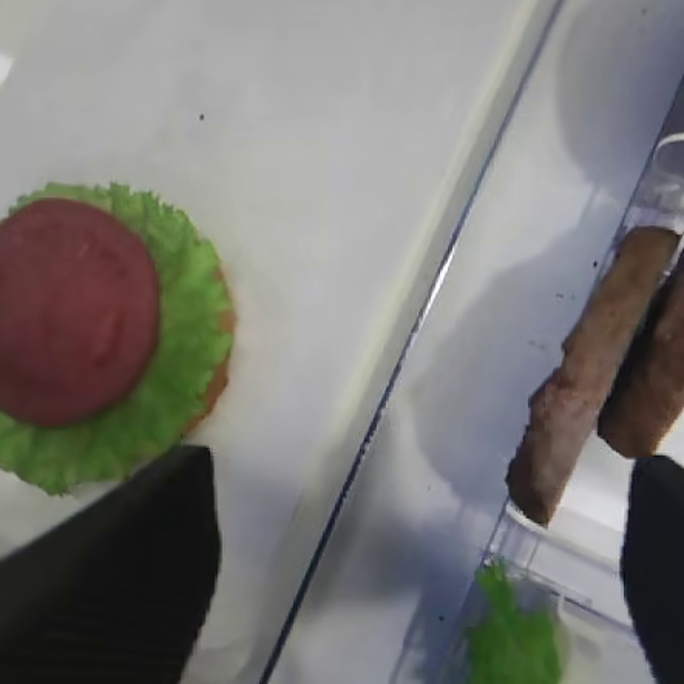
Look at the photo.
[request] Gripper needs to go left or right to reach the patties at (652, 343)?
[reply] right
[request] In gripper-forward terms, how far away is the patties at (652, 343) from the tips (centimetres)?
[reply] around 5.9 cm
